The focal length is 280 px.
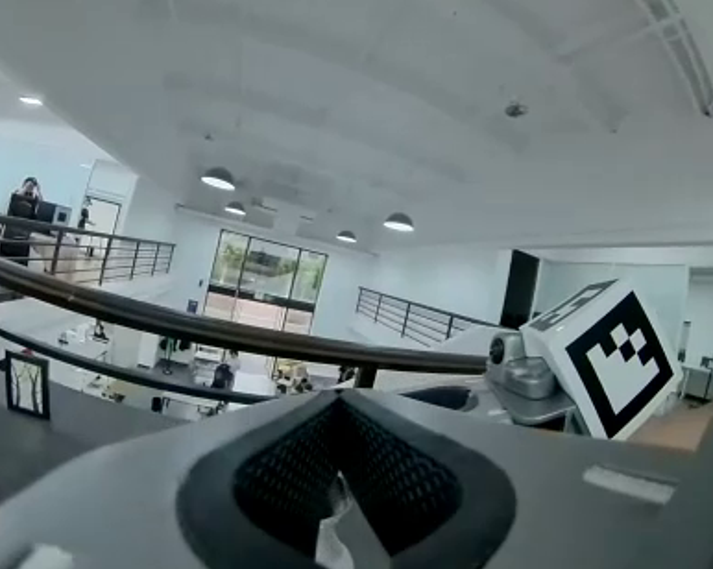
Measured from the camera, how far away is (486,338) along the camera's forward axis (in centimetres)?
310.9

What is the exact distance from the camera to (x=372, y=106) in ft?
11.089

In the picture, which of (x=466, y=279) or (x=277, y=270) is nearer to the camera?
(x=466, y=279)

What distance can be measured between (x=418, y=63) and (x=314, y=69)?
4.121 feet

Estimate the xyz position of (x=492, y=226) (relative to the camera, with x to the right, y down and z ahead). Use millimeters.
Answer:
(2281, -942, 4372)

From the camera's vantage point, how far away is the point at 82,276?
3345 millimetres

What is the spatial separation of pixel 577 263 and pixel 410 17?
5067mm

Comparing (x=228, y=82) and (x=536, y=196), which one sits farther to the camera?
(x=536, y=196)

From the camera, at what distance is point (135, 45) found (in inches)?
76.57

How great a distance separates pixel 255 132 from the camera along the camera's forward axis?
13.937 feet

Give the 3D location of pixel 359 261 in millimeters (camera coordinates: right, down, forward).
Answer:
(81, -641, 7725)

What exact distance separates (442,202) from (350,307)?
3739mm

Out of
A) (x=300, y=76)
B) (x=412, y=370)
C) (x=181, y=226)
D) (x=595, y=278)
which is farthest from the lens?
(x=181, y=226)

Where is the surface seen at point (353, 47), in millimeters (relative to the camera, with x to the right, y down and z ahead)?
(4, -2547, 2393)

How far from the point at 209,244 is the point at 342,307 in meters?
3.869

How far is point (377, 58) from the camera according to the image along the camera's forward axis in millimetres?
2509

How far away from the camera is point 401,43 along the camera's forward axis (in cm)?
224.3

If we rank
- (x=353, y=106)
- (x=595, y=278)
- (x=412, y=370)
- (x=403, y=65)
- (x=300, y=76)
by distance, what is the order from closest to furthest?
(x=412, y=370) < (x=403, y=65) < (x=300, y=76) < (x=353, y=106) < (x=595, y=278)

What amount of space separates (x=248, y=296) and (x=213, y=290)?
0.900 meters

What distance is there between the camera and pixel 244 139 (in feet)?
14.751

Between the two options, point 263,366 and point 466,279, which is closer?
point 466,279

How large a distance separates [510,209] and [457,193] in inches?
52.56

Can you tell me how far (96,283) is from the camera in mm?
3418
